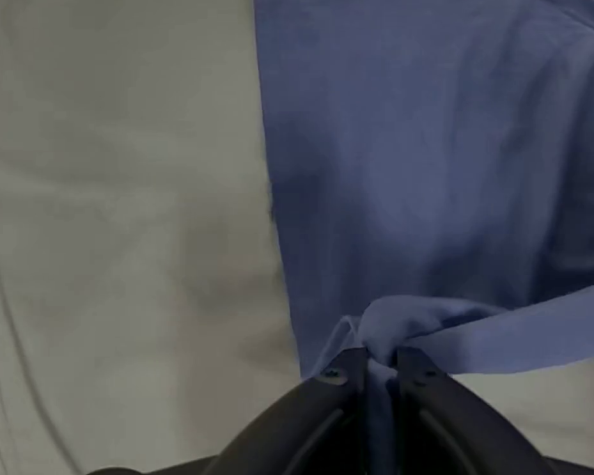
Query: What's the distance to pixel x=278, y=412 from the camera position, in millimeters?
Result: Pixel x=278, y=412 is at a depth of 79 mm.
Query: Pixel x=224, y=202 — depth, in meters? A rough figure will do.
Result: The z-distance from the camera to pixel x=224, y=202 is 0.24 m.
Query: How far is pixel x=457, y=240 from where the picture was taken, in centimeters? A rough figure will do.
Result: Along the camera's viewing axis, pixel x=457, y=240 is 21 cm out.
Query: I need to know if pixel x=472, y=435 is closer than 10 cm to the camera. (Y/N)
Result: Y
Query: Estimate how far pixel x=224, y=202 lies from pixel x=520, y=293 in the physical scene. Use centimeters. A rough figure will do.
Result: The direct distance between pixel x=520, y=293 and pixel x=224, y=202 works out to 20 cm.
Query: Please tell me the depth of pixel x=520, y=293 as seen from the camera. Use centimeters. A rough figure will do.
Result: Along the camera's viewing axis, pixel x=520, y=293 is 19 cm out.
